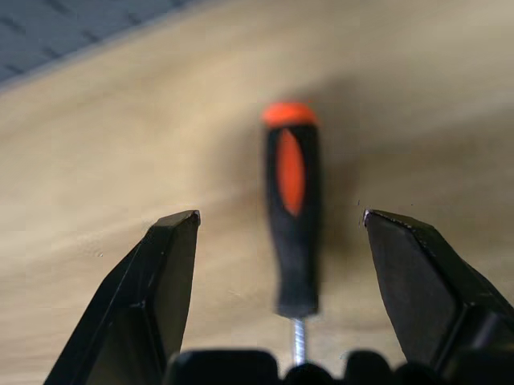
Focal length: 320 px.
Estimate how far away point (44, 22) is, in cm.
15.9
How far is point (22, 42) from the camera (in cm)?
16.7
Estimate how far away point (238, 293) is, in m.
0.14
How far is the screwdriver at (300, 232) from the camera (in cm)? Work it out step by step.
True span ≈ 1.9 cm
Endpoints: (271, 234), (319, 232)
Span in the image = √((319 - 271)² + (234 - 232)²) = 48 px
Distance from the camera = focal length × true span / span in the image = 320 × 1.9 / 48 = 12.7 cm
